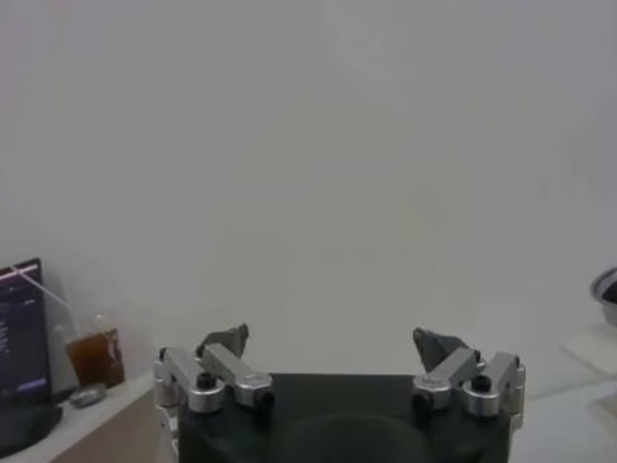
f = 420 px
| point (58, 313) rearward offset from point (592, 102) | 15.6cm |
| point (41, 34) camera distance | 78.2cm |
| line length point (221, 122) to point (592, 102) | 59.6cm |
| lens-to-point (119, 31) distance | 75.5cm |
